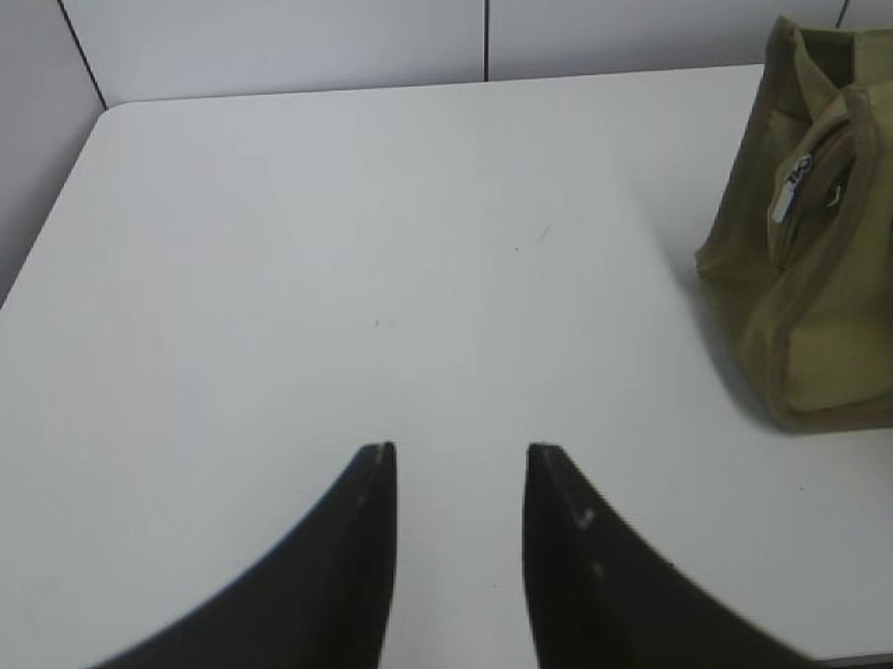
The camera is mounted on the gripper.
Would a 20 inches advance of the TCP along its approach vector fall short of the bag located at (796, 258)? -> No.
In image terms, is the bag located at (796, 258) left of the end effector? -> No.
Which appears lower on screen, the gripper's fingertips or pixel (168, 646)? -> Pixel (168, 646).
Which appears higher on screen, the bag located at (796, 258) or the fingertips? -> The bag located at (796, 258).
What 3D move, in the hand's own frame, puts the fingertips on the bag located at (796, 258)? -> Right: 7.7 inches, down: 1.6 inches, forward: 11.0 inches.
